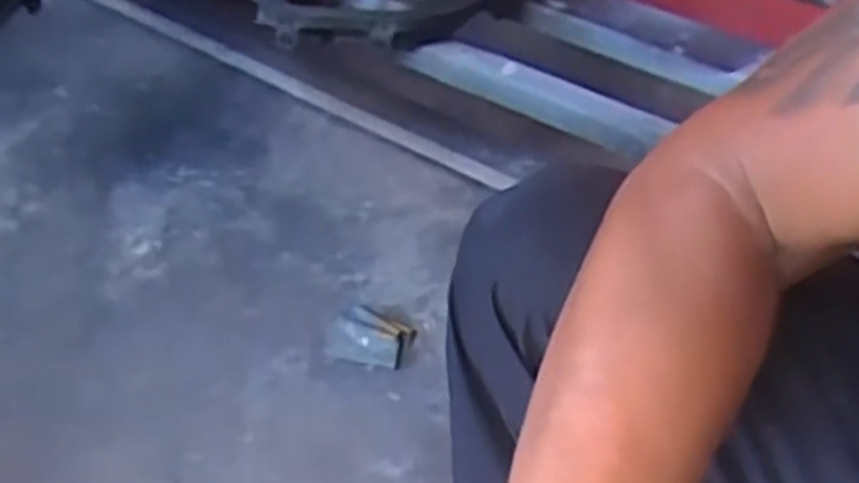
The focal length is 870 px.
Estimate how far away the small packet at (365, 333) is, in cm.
96.2
